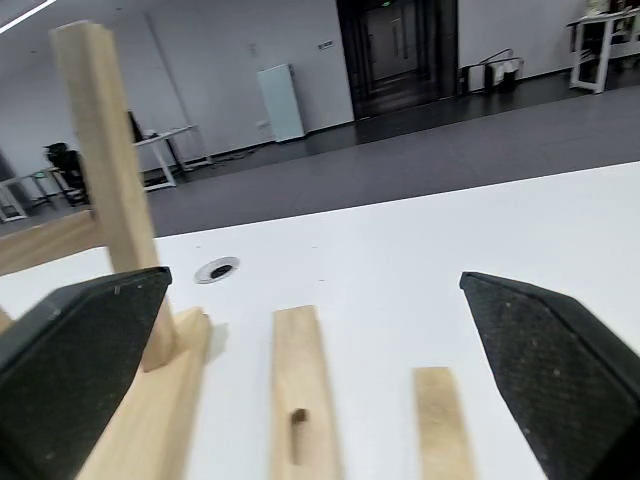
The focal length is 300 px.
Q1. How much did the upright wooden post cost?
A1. I can't tell its price from the photo.

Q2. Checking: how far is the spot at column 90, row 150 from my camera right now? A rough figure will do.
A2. 17 cm

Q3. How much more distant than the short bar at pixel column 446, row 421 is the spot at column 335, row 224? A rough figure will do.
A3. 25 cm

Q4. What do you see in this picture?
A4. Pale wooden pieces, including an upright post on a wooden base, are on a white tabletop between two dark gripper fingers, with a room with desks and a dark doorway in the background.

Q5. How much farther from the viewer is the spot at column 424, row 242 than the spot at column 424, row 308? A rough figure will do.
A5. 8 cm

